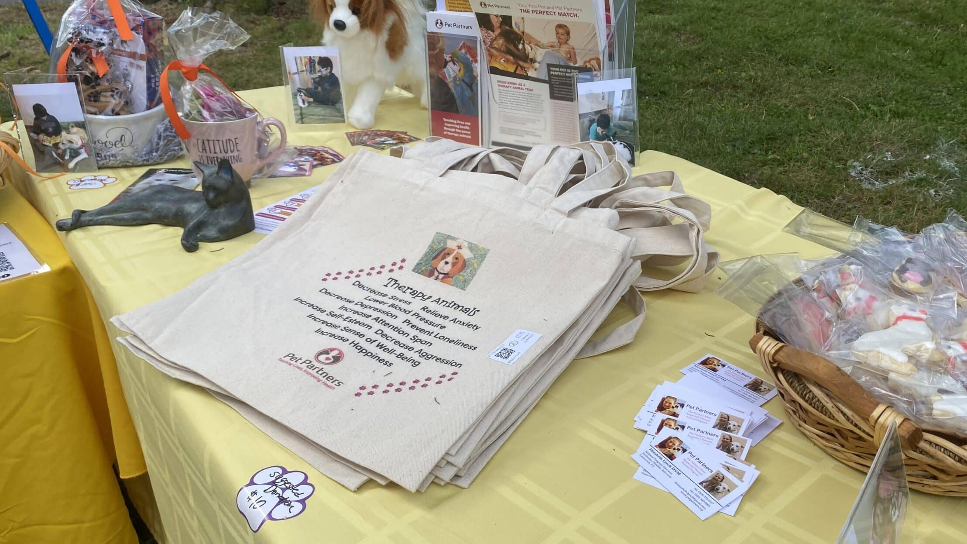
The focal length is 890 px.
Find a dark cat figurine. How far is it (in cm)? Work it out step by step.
Pixel: (180, 208)
Edge pixels: (55, 223), (252, 201)
Apparent size = √((252 − 55)² + (223 − 201)²) = 198 px
True size ≈ 27.0 cm
Distance from the camera = focal length × true size / apparent size = 890 × 27.0 / 198 = 121.4 cm
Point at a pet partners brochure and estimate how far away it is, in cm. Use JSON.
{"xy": [536, 60], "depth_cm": 141.5}
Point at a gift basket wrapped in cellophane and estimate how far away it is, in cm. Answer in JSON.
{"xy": [113, 53], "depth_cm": 139.5}
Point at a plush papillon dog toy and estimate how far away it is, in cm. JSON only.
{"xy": [372, 25], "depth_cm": 156.2}
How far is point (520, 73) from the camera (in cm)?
143.3
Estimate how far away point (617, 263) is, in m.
0.99
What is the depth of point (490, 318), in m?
0.97
